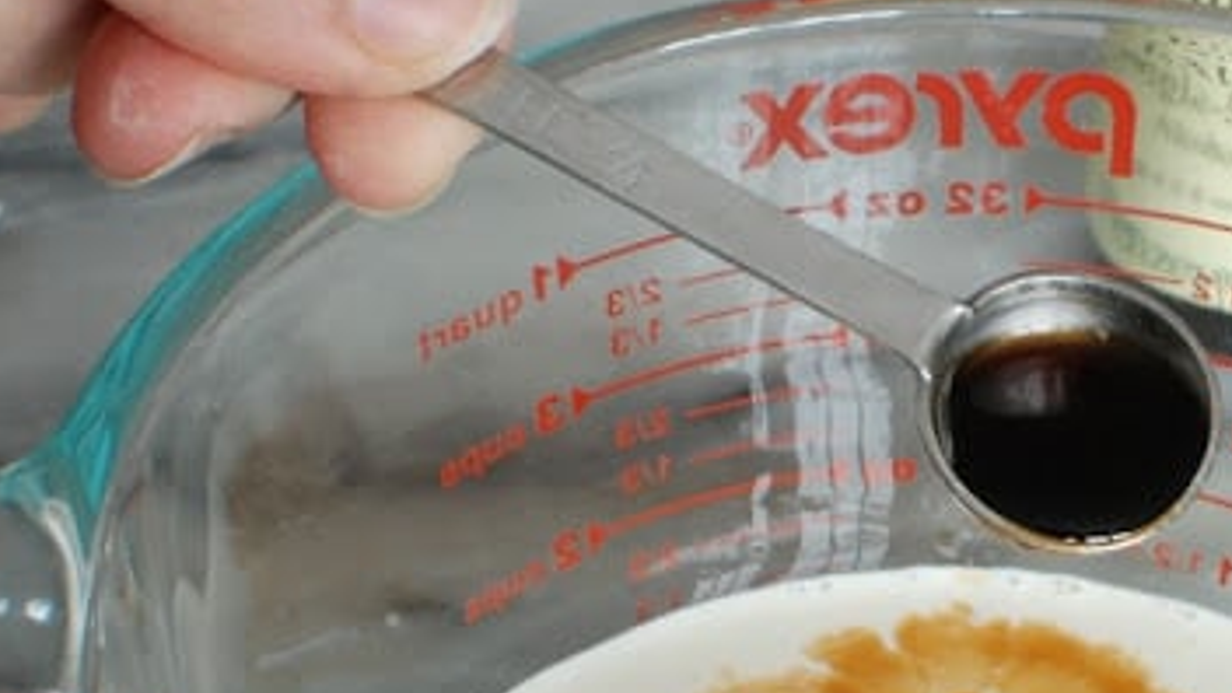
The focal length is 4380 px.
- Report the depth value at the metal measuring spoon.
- approx. 15.8 inches
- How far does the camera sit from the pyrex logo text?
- approx. 17.2 inches
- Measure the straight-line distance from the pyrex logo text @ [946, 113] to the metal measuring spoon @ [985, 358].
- approx. 1.7 inches
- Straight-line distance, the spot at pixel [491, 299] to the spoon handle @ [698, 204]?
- approx. 2.0 inches
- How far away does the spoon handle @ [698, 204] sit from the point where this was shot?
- approx. 15.1 inches
